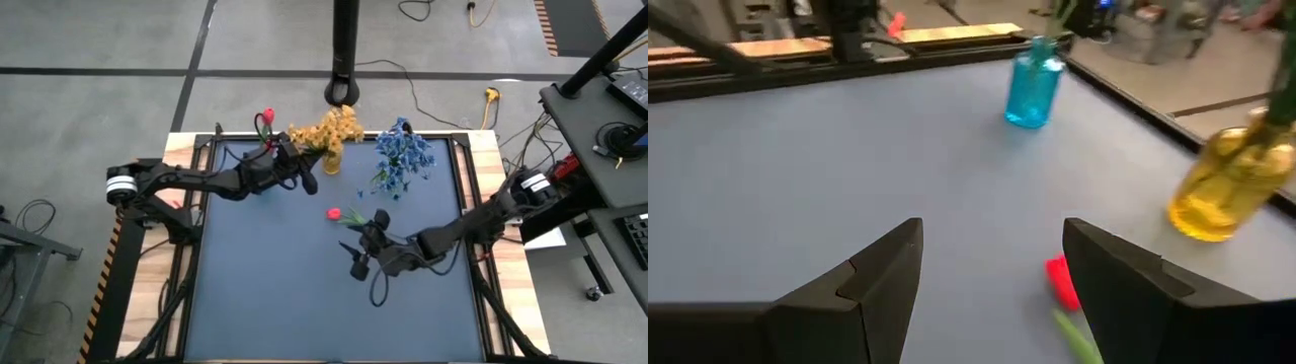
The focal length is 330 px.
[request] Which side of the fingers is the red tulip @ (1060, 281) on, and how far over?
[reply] It comes to 5.9 cm to the right.
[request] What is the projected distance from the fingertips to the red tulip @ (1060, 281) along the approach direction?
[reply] Something like 11.3 cm.
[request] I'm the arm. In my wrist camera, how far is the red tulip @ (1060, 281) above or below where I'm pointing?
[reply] It's 10.6 cm down.
